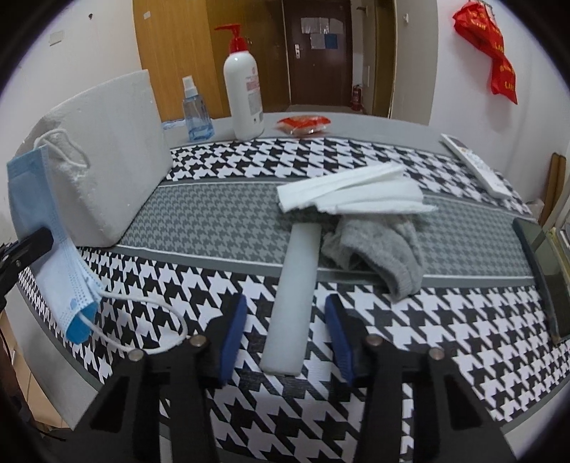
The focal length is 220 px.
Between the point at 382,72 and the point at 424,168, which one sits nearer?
the point at 424,168

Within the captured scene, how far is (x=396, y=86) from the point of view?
4.278 feet

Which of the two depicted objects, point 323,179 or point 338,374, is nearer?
point 338,374

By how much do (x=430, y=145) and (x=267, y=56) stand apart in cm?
242.5

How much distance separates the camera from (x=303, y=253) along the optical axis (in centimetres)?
14.7

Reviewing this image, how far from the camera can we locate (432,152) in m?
0.270

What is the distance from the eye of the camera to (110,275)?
15.6cm

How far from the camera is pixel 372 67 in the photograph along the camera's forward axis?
1.885 metres

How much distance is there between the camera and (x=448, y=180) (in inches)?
8.54

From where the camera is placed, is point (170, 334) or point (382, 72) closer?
point (170, 334)

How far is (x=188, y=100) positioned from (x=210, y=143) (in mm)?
94

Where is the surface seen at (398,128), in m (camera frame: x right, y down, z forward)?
(0.218, -0.220, 0.337)

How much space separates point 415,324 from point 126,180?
29.4cm

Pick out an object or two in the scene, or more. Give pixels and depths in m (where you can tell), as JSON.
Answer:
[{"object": "white foam bar", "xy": [296, 278], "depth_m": 0.135}, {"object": "remote", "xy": [477, 167]}, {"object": "pump bottle", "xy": [244, 93], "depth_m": 0.254}, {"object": "red packet", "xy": [303, 123], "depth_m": 0.290}, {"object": "grey sock", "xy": [385, 249], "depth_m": 0.127}, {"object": "phone", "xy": [545, 271]}]

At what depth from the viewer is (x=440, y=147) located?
289 millimetres

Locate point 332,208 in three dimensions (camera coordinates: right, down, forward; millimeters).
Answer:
(27, -19, 119)

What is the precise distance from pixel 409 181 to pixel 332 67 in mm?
3698

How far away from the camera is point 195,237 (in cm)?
17.9
